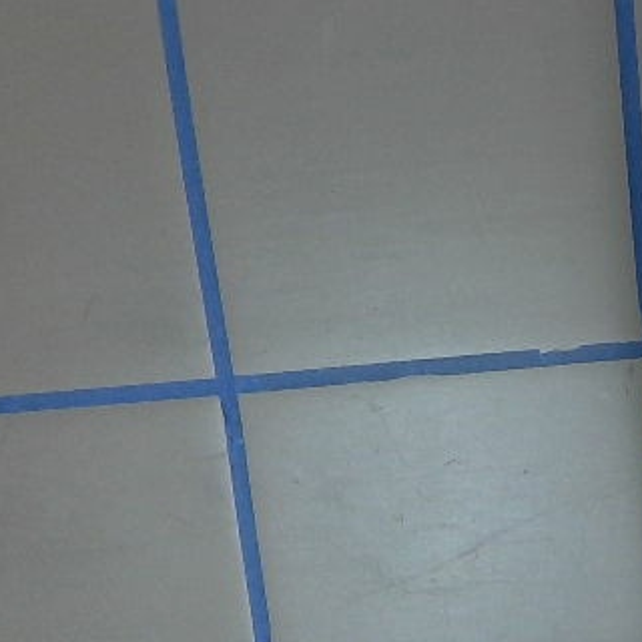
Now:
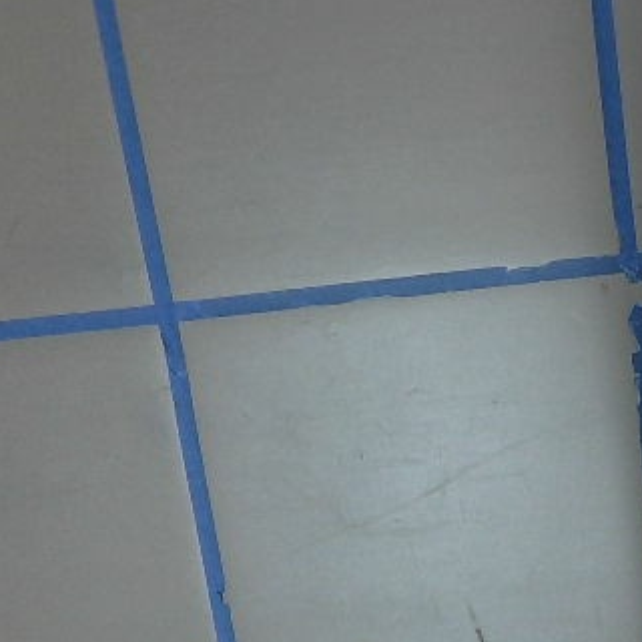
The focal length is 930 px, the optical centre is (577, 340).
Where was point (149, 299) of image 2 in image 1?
[211, 373]
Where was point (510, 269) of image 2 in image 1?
[543, 352]
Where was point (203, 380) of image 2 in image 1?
[258, 447]
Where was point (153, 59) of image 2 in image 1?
[224, 157]
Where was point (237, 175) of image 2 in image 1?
[297, 262]
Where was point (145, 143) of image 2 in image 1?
[214, 232]
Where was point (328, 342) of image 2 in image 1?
[374, 415]
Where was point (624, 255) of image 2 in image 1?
out of view
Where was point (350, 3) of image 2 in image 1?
[404, 111]
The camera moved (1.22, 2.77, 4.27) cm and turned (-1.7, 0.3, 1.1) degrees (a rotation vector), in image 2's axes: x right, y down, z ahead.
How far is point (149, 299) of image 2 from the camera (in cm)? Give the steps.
Same point in image 1: (211, 373)
Lens distortion: small
Without the rotation = (211, 373) rotated by (1.7, -0.3, -1.1) degrees = (206, 353)
Parallax in x = 206 − 149 = 57 px
Pixels from centre = 206 − 577 = -371 px
Depth = (focal length × move right − pixels from centre × move ahead) / parallax = (930 × 1.22 − (-371) × 4.27) / 57 = (1134.6 − (-1584.17)) / 57 = 2718.77 / 57 = 47.7 cm
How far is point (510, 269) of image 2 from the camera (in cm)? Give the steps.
Same point in image 1: (543, 352)
Lens distortion: small
Without the rotation = (543, 352) rotated by (1.7, -0.3, -1.1) degrees = (538, 325)
Parallax in y = 325 − 269 = 56 px
Pixels from centre = 325 − 340 = -15 px
Depth = (focal length × move down − pixels from centre × move ahead) / parallax = (930 × 2.77 − (-15) × 4.27) / 56 = (2576.1 − (-64.05)) / 56 = 2640.15 / 56 = 47.1 cm
